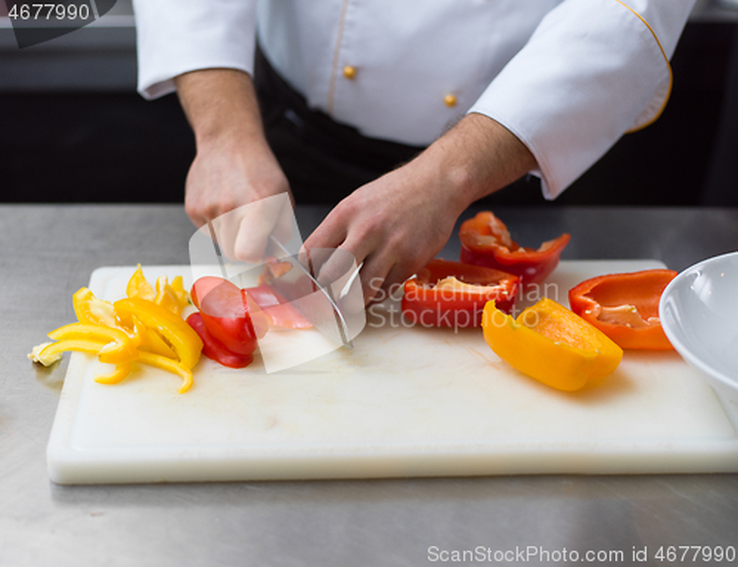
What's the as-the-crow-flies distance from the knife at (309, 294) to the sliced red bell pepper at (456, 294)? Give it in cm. 10.7
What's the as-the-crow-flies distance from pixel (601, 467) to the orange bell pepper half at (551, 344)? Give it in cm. 8.4
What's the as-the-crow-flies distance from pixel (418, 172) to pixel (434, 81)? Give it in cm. 15.3
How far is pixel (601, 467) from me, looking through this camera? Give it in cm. 63.3
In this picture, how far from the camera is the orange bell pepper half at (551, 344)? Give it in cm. 65.3
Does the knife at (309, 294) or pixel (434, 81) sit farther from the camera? pixel (434, 81)
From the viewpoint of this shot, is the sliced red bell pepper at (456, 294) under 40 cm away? no
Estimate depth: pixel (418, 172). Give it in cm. 72.1
